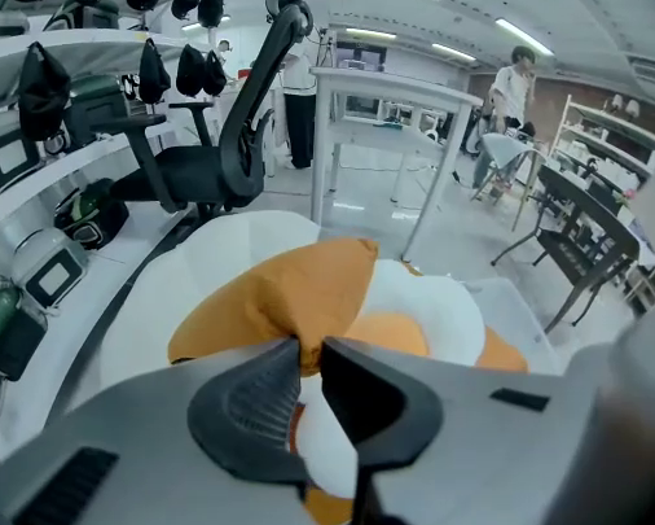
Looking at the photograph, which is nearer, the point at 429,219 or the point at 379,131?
the point at 379,131

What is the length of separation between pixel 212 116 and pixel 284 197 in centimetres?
76.8

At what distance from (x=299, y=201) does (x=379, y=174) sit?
1.04m

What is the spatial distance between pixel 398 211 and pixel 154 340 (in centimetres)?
153.1

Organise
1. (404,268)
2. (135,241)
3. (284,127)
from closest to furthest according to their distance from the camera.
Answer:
(404,268) < (135,241) < (284,127)

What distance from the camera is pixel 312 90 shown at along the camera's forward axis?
124.8 centimetres

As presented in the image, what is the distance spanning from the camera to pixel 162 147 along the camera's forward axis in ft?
3.47

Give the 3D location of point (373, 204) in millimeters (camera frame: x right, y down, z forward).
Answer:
(357, -441, 1446)

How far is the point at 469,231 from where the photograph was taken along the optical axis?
1329 millimetres

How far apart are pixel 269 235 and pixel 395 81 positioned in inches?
26.09

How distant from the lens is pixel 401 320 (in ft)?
0.91

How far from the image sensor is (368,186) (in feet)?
5.49

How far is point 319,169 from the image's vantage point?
29.66 inches

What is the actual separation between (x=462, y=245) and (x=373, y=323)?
1.26 metres

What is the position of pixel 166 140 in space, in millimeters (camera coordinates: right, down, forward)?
(-1227, -914, 1035)

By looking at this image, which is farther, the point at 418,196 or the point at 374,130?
the point at 418,196

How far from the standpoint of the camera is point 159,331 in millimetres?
436

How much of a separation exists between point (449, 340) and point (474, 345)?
0.118 ft

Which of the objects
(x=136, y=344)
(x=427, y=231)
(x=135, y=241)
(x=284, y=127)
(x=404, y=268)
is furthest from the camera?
(x=284, y=127)

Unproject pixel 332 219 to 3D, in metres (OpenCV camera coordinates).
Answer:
(0.031, -0.276, 1.244)

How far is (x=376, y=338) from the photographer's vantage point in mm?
253

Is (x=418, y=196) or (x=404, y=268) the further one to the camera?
(x=418, y=196)

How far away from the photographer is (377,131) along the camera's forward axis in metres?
0.72
